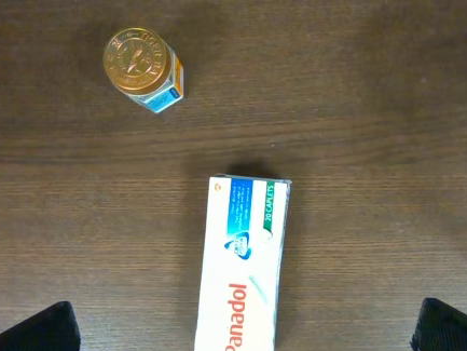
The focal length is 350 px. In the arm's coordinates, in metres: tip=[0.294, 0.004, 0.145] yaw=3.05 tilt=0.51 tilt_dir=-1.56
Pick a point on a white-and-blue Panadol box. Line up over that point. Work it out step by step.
White-and-blue Panadol box: pixel (247, 200)
Where the gripper would land: (259, 260)
Offset right in the image: about -0.008 m
Offset up in the image: about 0.037 m
Image right, in the arm's axes = (cos(yaw), sin(yaw)) = (cos(3.05), sin(3.05)) = (-0.996, 0.091)
Image up, in the arm's axes = (-sin(yaw), cos(yaw)) = (-0.091, -0.996)
Move = offset right * image right + offset up * image up = -0.008 * (-0.996, 0.091) + 0.037 * (-0.091, -0.996) = (0.005, -0.038) m
New position = tip + move = (0.294, 0.004) + (0.005, -0.038) = (0.299, -0.034) m
Length of the move = sqrt(0.005^2 + (-0.038)^2) = 0.038 m
Lined up before the move (within 0.02 m)? 0.038 >= 0.02, so no
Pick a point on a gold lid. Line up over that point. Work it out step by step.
Gold lid: pixel (135, 55)
Where the gripper would land: (259, 260)
Offset right in the image: about -0.073 m
Offset up in the image: about 0.122 m
Image right, in the arm's axes = (cos(yaw), sin(yaw)) = (cos(3.05), sin(3.05)) = (-0.996, 0.091)
Image up, in the arm's axes = (-sin(yaw), cos(yaw)) = (-0.091, -0.996)
Move = offset right * image right + offset up * image up = -0.073 * (-0.996, 0.091) + 0.122 * (-0.091, -0.996) = (0.062, -0.128) m
New position = tip + move = (0.294, 0.004) + (0.062, -0.128) = (0.356, -0.124) m
Length of the move = sqrt(0.062^2 + (-0.128)^2) = 0.142 m
Lined up before the move (within 0.02 m)? 0.142 >= 0.02, so no
